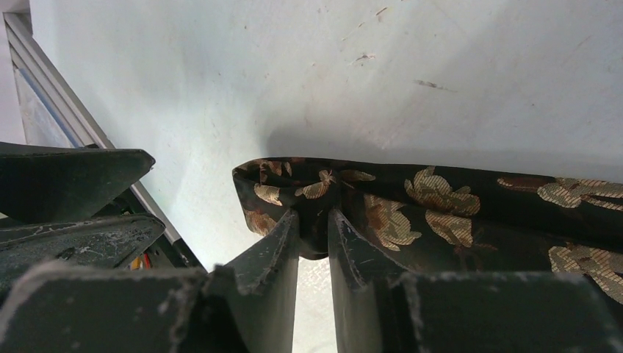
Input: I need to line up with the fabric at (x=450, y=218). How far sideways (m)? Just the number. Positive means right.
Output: 0.055
